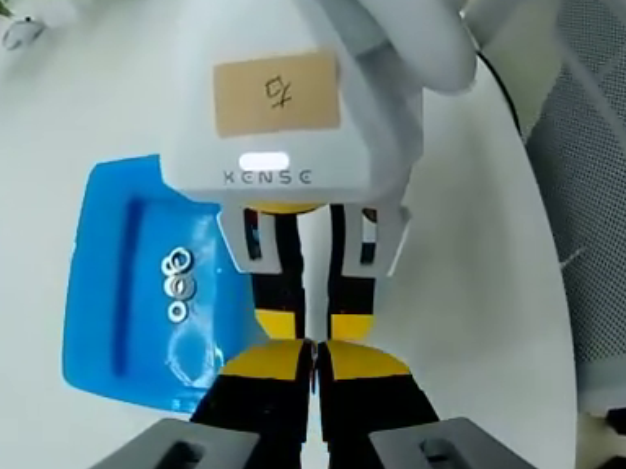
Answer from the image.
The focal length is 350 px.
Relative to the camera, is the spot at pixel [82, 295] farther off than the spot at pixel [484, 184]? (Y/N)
N
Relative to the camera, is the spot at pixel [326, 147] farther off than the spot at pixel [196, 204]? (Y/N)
N
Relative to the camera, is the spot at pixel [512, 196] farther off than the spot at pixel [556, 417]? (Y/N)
Y
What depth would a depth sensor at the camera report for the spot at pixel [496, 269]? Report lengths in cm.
22.9 cm from the camera.
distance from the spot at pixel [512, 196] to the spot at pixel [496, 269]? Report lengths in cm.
That's roughly 6.5 cm.
